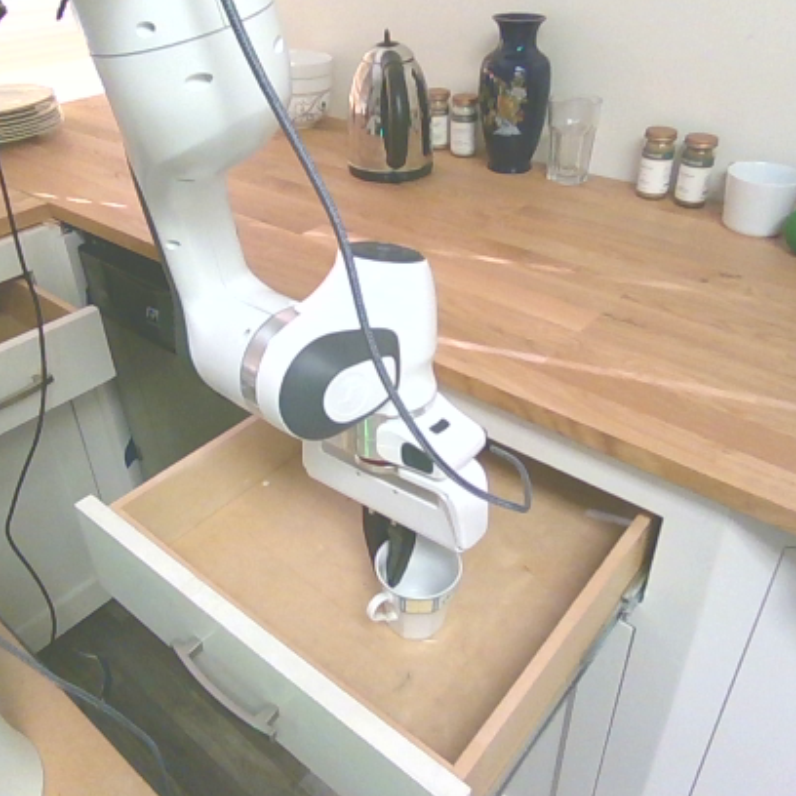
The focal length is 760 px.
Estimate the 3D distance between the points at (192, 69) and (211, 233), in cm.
18.2
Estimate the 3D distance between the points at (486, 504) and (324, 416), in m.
0.189
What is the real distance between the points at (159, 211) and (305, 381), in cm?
15.7
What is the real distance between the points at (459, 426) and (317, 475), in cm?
17.6
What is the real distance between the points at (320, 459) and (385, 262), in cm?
24.1
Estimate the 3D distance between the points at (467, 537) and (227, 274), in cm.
29.3
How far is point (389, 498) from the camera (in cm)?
68.5
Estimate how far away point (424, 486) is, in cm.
65.1
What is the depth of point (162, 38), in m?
0.389
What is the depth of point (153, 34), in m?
0.388
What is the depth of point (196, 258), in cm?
57.0
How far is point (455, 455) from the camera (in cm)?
61.7
